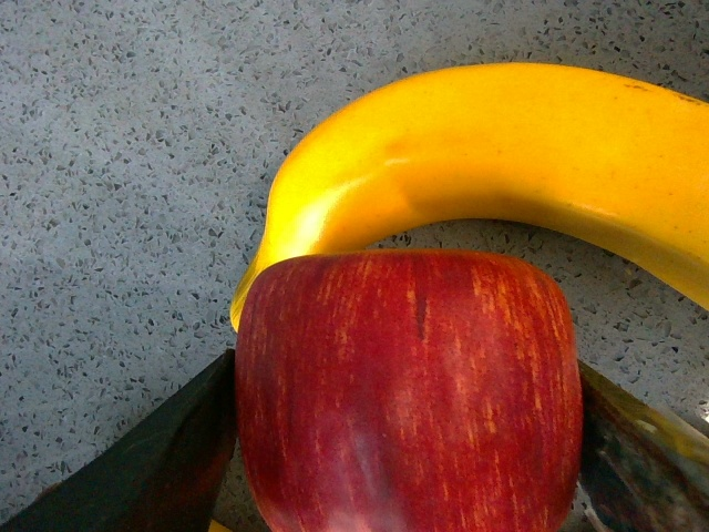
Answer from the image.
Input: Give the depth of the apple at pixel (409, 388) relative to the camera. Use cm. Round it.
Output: 6 cm.
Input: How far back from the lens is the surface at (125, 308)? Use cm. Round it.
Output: 15 cm.
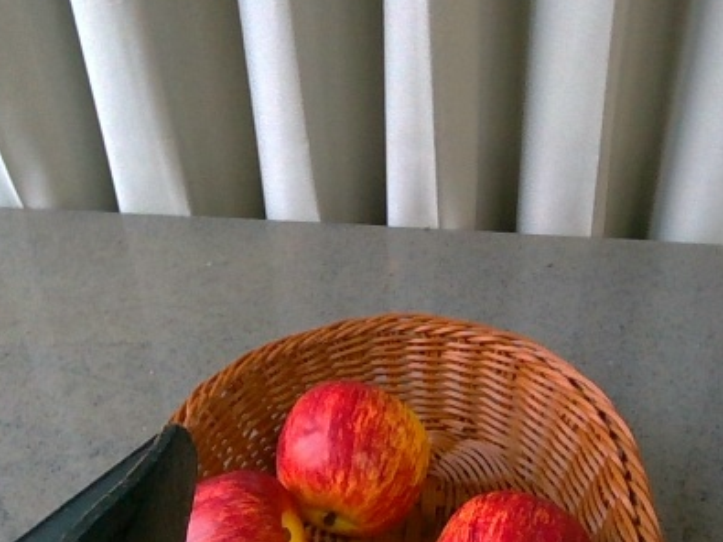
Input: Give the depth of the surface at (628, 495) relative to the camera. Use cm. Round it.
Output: 30 cm.
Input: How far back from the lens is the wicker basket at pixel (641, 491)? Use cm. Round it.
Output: 30 cm.
